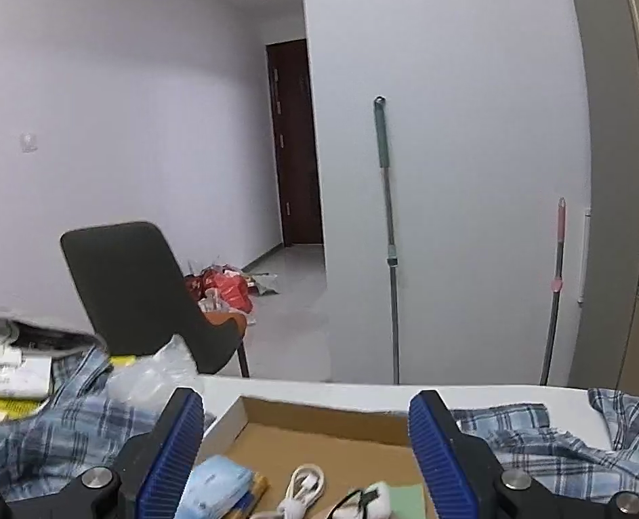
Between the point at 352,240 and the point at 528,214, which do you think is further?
the point at 352,240

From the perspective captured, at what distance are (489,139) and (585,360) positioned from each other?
0.799 metres

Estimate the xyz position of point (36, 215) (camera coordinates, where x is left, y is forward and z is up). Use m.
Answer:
(1.281, 1.573, 0.222)

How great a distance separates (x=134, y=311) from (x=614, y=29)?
1.484 meters

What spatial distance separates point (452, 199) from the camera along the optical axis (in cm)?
132.9

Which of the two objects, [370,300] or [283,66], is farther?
[283,66]

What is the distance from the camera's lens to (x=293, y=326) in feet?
8.362

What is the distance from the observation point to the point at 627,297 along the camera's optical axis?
0.856 metres

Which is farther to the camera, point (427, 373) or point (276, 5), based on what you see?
point (276, 5)

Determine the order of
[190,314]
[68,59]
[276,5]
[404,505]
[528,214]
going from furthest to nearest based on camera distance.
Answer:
[276,5] > [68,59] > [528,214] > [190,314] > [404,505]

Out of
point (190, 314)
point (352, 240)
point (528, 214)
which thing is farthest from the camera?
point (352, 240)

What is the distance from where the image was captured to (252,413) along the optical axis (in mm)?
440

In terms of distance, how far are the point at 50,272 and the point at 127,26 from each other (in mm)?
1534

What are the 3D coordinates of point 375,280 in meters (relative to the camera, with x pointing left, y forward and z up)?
(-0.198, 1.475, -0.072)

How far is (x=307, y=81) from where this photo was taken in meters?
3.903

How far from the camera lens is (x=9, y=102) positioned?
1357mm

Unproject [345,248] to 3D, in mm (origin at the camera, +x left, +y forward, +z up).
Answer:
(-94, 1478, 40)

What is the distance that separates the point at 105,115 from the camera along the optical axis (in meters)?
1.979

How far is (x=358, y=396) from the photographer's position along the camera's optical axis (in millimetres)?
510

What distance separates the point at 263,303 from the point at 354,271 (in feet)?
5.157

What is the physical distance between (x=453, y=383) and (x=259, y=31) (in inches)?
150.37

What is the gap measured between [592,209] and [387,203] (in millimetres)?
708

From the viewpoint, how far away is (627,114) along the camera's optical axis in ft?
2.607
